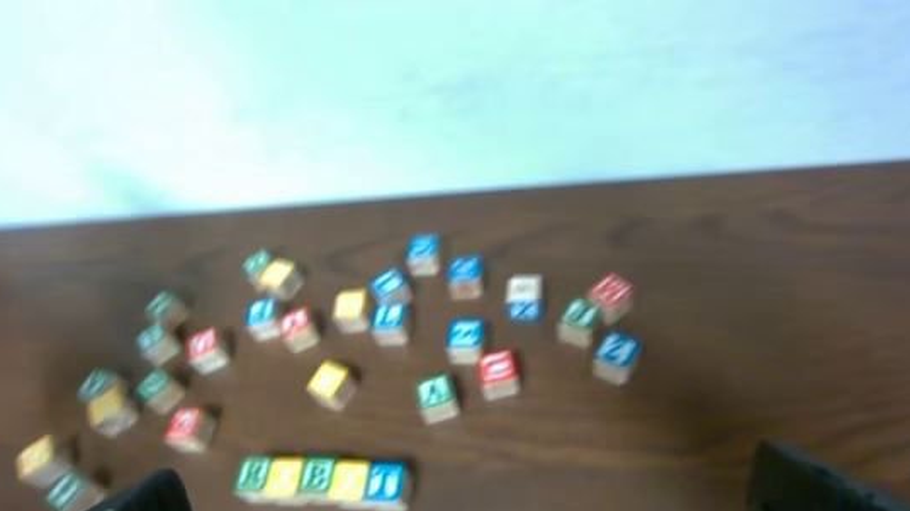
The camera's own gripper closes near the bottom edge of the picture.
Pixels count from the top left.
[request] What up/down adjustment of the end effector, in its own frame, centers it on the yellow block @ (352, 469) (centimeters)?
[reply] down: 25.0 cm
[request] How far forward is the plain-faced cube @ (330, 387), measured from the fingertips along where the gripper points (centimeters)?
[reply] 36.5 cm
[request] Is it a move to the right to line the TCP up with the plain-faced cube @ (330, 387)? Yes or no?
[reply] no
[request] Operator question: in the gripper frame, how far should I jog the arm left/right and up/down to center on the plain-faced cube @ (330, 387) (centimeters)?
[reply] left: 11.6 cm, down: 21.6 cm
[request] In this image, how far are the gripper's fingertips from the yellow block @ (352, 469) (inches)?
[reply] 15.5 in
